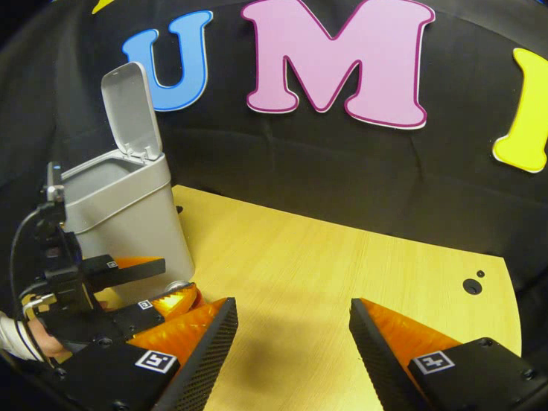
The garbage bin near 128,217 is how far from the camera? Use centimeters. ~32.0 centimeters
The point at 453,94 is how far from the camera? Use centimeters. ~29.7 centimeters
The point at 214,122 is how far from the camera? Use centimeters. ~56.7 centimeters
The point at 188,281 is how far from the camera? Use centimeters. ~49.2 centimeters
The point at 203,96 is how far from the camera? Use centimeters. ~52.1 centimeters
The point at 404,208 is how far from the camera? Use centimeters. ~51.6 centimeters
